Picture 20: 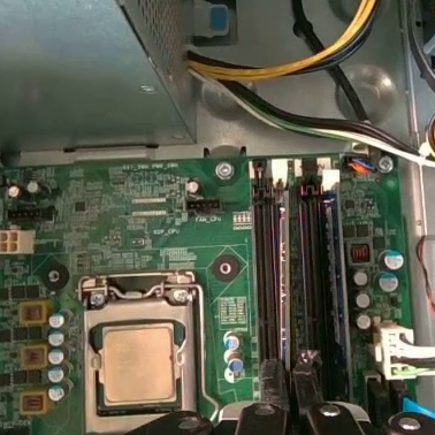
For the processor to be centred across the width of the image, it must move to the right.
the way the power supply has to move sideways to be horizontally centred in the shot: right.
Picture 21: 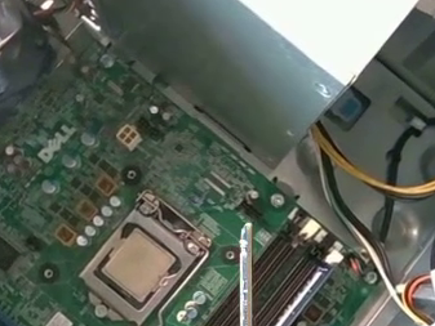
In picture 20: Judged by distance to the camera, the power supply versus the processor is closer.
